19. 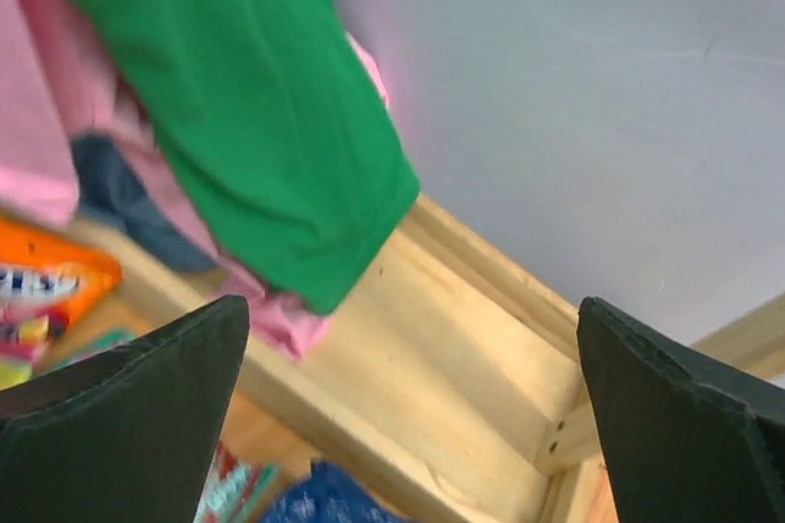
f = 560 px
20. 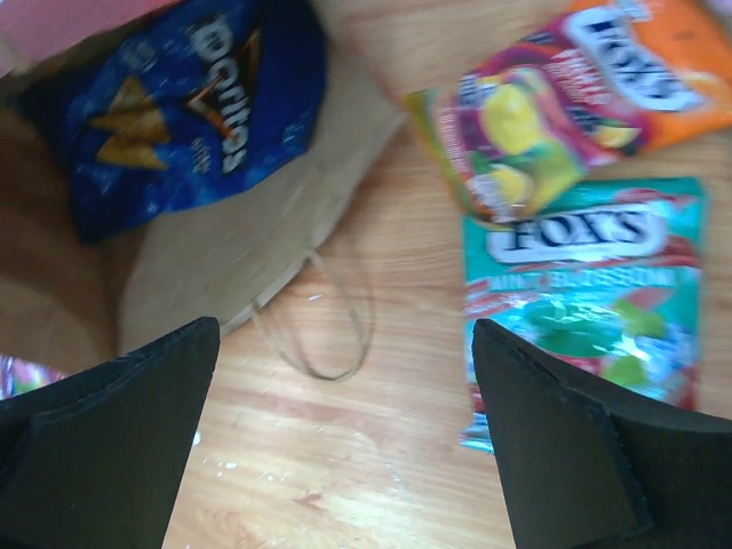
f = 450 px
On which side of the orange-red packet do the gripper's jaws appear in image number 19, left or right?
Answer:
right
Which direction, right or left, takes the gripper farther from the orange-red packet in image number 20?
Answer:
left
